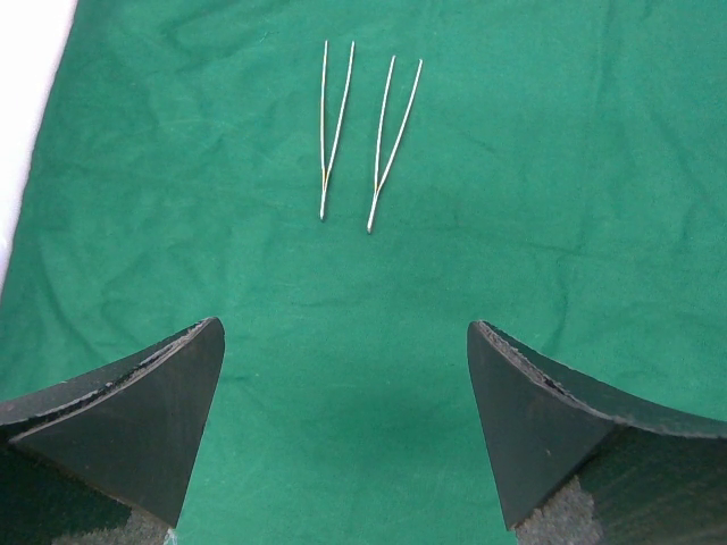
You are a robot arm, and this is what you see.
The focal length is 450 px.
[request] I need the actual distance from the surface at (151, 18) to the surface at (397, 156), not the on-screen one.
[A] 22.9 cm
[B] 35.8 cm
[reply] [A] 22.9 cm
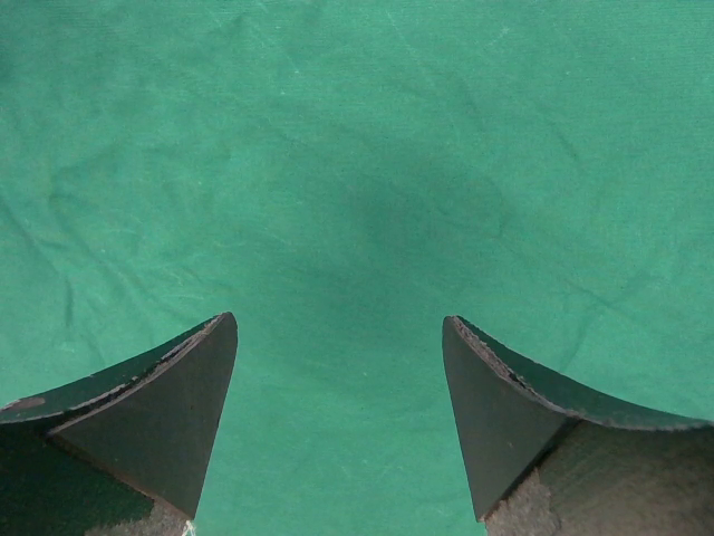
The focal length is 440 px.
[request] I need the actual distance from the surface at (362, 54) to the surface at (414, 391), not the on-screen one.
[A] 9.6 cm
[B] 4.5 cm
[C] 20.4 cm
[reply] [C] 20.4 cm
